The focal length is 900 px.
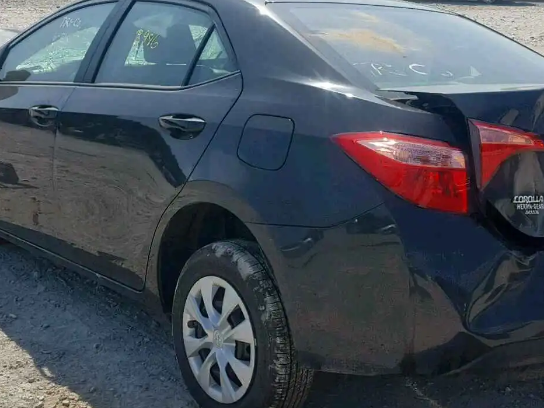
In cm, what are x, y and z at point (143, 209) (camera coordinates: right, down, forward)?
(-53, 2, 376)

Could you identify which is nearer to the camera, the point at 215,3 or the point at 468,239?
the point at 468,239

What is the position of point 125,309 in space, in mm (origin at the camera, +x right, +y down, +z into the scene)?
(-744, 533, 4656)

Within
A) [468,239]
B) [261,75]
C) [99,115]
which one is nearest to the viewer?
[468,239]

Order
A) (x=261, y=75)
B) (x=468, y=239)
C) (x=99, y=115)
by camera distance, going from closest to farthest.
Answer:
1. (x=468, y=239)
2. (x=261, y=75)
3. (x=99, y=115)

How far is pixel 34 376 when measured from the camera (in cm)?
391

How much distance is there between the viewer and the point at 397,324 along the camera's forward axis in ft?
9.56

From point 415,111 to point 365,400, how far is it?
4.45 feet

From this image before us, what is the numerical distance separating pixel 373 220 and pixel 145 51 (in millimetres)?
1628

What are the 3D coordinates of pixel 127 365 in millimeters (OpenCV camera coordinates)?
(-633, 704, 4023)

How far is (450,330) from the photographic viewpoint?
2.87m

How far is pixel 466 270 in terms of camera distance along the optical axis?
285 cm

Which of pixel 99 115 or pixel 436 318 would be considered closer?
pixel 436 318

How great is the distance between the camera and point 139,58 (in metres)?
4.05

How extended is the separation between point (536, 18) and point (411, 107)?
67.6ft

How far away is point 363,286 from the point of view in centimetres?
295

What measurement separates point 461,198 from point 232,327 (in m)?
1.02

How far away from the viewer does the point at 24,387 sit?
3811mm

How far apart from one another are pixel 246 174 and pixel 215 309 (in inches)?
22.2

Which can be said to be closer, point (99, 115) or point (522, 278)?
point (522, 278)

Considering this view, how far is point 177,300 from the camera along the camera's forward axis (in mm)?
3602

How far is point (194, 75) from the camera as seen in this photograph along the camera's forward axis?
370 centimetres

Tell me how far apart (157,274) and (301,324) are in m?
0.91
